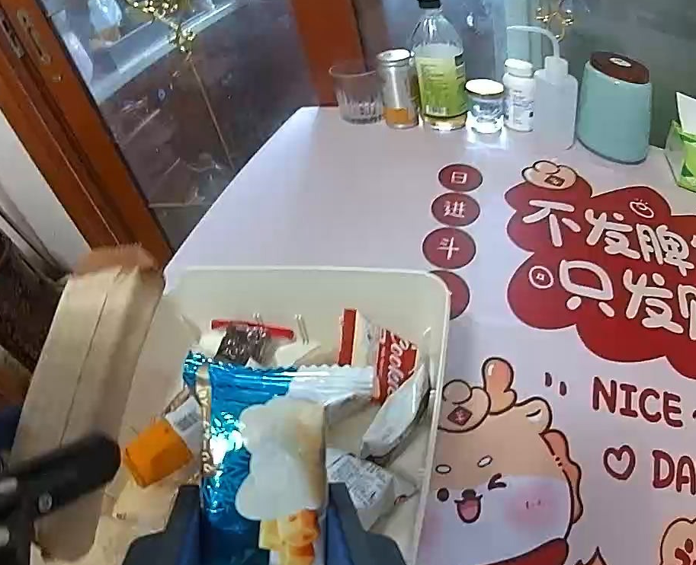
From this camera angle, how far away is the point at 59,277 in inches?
52.68

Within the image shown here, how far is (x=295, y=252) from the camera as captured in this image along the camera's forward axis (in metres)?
0.497

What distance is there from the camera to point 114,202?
1.149 meters

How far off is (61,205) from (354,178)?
0.963 m

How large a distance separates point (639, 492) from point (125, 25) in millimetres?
1040

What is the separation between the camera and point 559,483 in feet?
0.955

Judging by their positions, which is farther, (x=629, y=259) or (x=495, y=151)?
(x=495, y=151)

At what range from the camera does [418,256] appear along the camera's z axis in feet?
1.538

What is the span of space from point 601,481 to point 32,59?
1251mm

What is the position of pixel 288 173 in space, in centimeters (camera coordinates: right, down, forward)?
(-7.5, -14.8, 61.7)

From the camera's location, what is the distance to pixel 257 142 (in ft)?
3.010

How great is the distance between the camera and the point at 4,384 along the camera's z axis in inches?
41.36

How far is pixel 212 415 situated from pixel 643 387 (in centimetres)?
37.2

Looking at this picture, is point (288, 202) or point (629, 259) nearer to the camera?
point (629, 259)

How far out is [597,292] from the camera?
16.11 inches

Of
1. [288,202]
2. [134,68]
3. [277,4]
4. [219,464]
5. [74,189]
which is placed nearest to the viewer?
[219,464]

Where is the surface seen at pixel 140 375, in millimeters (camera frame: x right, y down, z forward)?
(-168, 73, 347)

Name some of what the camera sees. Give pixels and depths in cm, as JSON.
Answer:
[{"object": "blue packet", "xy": [253, 461], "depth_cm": 9.5}]
